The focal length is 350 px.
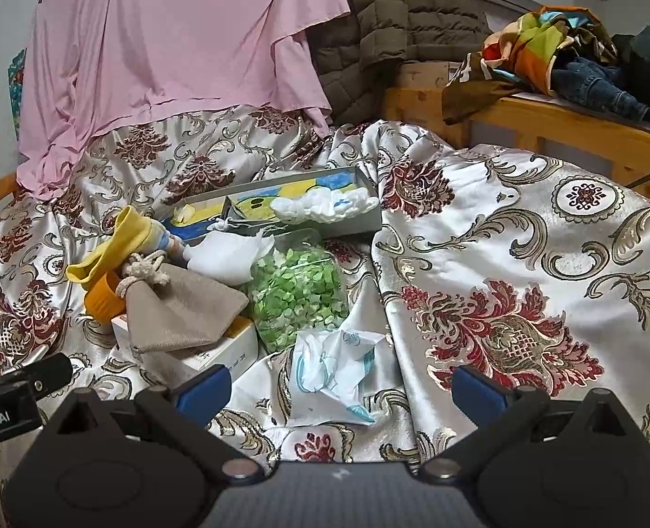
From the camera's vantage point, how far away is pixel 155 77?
95.3 cm

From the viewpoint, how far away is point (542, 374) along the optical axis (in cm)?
22.4

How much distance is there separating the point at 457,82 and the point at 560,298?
19.65 inches

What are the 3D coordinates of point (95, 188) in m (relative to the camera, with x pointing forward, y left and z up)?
(0.655, 0.530, 0.181)

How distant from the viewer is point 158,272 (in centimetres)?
29.8

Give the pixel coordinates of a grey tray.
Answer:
[366,222]

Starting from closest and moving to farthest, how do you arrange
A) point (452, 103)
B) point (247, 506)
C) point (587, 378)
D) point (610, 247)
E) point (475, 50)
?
point (247, 506) → point (587, 378) → point (610, 247) → point (452, 103) → point (475, 50)

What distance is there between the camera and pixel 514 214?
363mm

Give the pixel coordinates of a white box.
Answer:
(226, 357)

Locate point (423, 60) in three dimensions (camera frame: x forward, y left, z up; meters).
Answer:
(0.791, -0.257, 0.558)

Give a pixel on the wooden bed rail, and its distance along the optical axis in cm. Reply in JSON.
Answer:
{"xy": [570, 134], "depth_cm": 39.5}

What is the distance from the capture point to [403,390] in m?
0.251

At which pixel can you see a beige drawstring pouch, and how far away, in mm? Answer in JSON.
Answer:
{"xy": [184, 311], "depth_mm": 284}

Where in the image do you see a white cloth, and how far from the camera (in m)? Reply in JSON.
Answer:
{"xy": [231, 255], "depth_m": 0.323}

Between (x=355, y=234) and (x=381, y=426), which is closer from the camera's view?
(x=381, y=426)

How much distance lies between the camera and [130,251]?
30.4cm

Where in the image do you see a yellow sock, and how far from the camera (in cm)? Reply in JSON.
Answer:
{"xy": [110, 250], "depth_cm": 28.6}

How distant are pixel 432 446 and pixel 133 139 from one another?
3.156 ft

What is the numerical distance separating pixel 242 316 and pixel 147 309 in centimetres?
9.1

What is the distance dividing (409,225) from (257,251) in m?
0.247

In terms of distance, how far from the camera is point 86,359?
0.303 meters

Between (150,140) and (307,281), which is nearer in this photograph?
(307,281)

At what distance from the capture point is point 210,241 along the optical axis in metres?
0.351
